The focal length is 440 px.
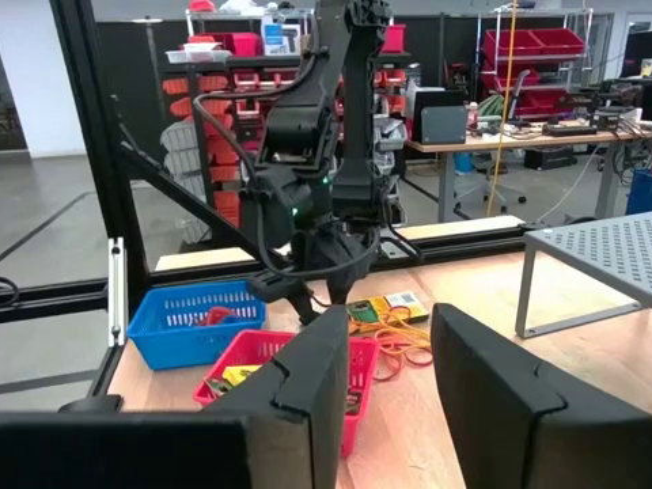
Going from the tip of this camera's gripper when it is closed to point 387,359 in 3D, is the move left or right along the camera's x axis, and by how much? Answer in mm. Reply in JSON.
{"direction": "right", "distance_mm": 57}

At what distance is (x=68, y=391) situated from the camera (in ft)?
5.768

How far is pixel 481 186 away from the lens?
3773 mm

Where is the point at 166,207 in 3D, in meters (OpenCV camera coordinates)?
(-1.338, -0.315, 3.770)

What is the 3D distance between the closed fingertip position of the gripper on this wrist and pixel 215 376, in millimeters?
338

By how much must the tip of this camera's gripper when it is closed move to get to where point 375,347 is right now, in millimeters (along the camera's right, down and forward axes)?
(35, 84, 332)

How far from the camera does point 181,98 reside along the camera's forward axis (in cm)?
261.1

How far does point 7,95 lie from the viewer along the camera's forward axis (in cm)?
466.3

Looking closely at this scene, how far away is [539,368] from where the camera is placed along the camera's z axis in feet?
0.227

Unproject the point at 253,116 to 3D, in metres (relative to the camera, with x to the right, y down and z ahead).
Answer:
(-0.372, -0.664, 2.300)

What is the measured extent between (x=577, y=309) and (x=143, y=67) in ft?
12.948

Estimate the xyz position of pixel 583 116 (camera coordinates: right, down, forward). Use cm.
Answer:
(173.2, -86.4, 287.2)

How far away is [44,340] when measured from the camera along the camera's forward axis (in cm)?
211.1

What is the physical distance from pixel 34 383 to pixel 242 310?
5.533 feet

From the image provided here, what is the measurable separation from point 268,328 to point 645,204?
3.304 m

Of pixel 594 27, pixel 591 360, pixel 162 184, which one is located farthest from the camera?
pixel 594 27

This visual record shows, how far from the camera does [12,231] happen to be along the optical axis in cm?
333.4

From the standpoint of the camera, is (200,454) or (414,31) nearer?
(200,454)

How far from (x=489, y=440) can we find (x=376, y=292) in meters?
0.595

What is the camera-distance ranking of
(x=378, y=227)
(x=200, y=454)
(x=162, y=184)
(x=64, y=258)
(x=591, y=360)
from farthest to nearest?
(x=64, y=258) > (x=378, y=227) > (x=162, y=184) > (x=591, y=360) > (x=200, y=454)

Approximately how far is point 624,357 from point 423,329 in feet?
0.754

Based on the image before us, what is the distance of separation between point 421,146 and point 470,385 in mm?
2271

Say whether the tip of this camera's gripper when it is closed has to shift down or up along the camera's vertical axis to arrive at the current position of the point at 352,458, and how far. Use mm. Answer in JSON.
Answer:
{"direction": "down", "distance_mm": 168}

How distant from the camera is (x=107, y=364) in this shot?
1.763 ft

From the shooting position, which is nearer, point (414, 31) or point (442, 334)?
point (442, 334)

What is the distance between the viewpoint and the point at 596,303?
595mm

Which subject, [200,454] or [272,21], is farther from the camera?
[272,21]
